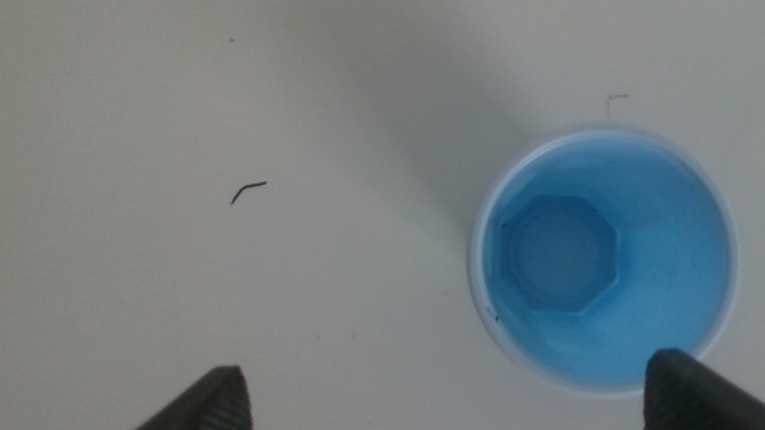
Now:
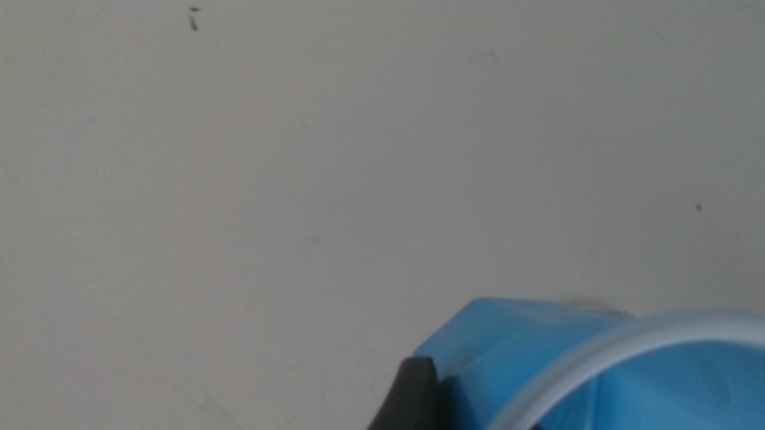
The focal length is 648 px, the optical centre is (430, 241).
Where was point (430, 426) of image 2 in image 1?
on the gripper
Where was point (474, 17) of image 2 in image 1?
out of view
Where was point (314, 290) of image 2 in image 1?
out of view
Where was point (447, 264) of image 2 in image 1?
out of view
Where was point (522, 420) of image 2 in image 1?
on the gripper
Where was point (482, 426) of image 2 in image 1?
on the gripper
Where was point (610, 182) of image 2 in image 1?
out of view
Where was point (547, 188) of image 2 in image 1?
out of view
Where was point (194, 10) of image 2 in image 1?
out of view
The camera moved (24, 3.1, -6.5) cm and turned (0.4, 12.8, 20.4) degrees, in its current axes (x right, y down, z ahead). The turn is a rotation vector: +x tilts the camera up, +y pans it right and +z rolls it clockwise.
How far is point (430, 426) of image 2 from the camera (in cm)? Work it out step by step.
In image 1: it moves with the camera, so can't triangulate
Estimated depth ≈ 9.3 cm
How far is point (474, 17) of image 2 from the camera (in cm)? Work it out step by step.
In image 1: out of view, so can't triangulate
Estimated depth ≈ 39.9 cm
